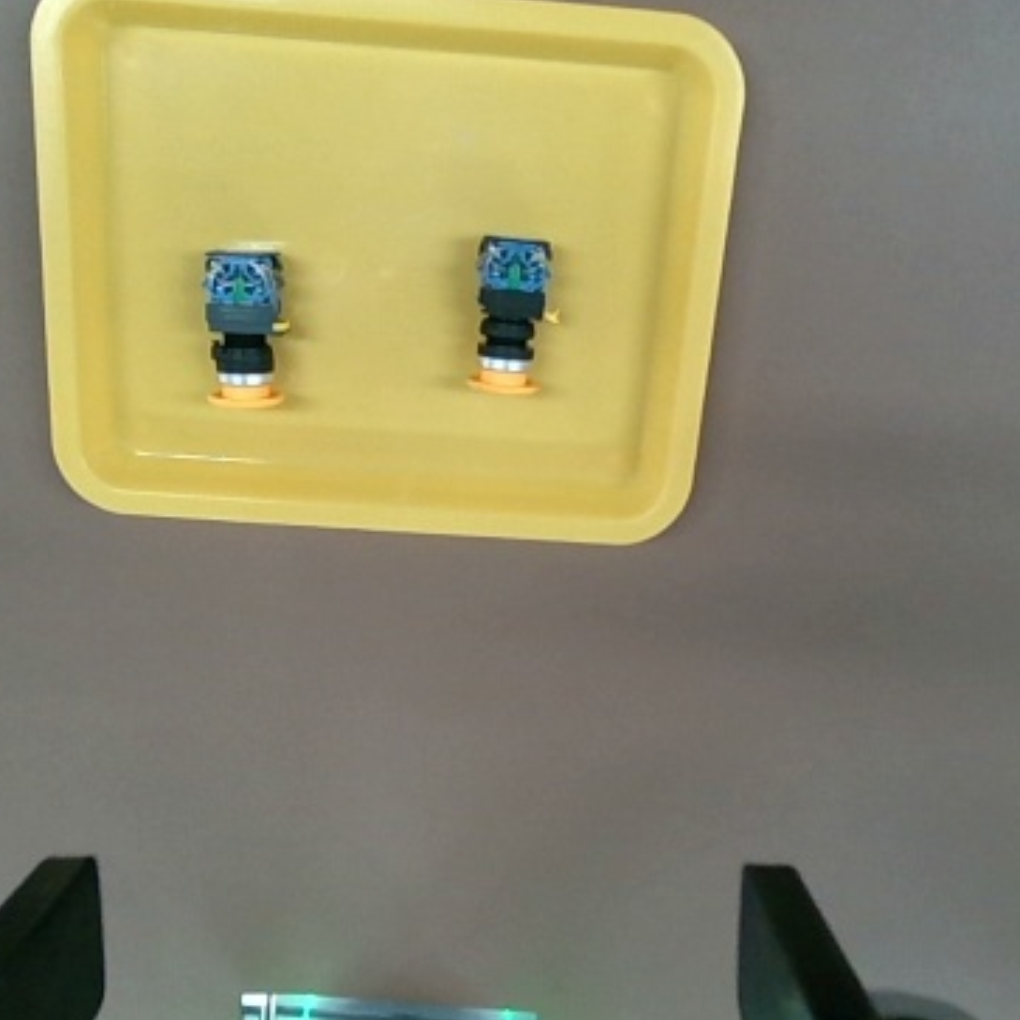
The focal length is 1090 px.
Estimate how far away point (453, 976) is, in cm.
70.9
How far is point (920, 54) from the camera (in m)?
0.537
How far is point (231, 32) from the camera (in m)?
0.526
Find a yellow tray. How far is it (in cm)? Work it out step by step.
Position in the image: (363, 127)
Edge pixels: (44, 233), (716, 287)
Size in pixels = sqrt((716 - 44)^2 + (287 - 233)^2) = 674 px
Real size: about 33.3 cm
Distance from the camera = focal length * real size / size in pixels = 1090 * 33.3 / 674 = 53.9 cm
